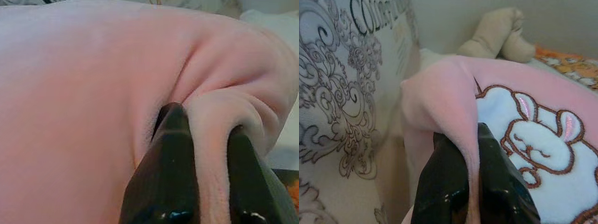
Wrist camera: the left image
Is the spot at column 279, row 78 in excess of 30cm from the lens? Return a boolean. false
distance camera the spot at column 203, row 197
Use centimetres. It's about 6.1cm away.
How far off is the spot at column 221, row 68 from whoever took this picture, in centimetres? Depth: 11.8cm.
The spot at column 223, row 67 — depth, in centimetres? Approximately 11.9cm.
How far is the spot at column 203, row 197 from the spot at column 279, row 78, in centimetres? Looks like 9.9cm.
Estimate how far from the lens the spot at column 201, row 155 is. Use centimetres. The depth is 6.5cm.
